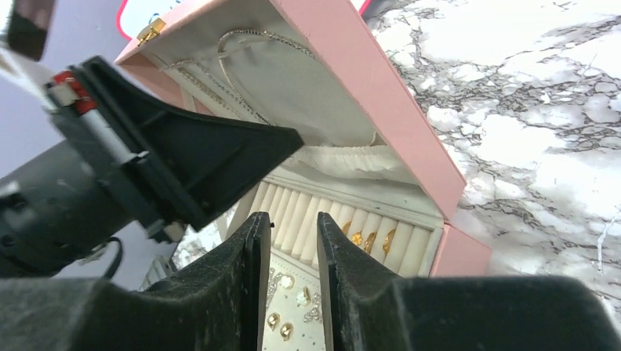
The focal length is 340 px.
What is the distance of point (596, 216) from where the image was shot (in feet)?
0.728

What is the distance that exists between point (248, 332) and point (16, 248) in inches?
5.31

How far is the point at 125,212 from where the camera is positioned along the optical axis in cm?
17.4

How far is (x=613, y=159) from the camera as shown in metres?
0.226

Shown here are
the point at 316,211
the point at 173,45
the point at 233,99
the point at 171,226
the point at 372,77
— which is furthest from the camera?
the point at 316,211

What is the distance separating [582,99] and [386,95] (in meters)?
0.193

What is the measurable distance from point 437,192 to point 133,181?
6.34 inches

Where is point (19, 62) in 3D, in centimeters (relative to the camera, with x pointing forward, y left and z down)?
(14.4, 12.6, -4.9)

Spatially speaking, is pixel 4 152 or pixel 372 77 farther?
pixel 4 152

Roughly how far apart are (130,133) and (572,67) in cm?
31.3

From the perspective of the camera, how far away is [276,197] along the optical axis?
342 mm

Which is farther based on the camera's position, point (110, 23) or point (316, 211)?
point (110, 23)

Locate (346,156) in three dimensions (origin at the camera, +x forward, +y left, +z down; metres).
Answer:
(0.221, -0.023, -0.012)

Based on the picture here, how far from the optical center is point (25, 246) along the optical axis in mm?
156

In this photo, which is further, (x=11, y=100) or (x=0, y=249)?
(x=11, y=100)

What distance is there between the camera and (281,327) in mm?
274

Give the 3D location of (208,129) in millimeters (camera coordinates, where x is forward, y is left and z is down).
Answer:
(190, 57, -26)

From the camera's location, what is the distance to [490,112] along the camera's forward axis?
297mm

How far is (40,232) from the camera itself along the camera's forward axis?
15.7cm

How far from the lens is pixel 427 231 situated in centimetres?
22.4

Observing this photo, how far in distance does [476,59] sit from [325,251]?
0.304m

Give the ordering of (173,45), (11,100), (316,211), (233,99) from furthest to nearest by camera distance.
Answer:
1. (11,100)
2. (316,211)
3. (233,99)
4. (173,45)

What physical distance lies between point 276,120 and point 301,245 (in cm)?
12.6
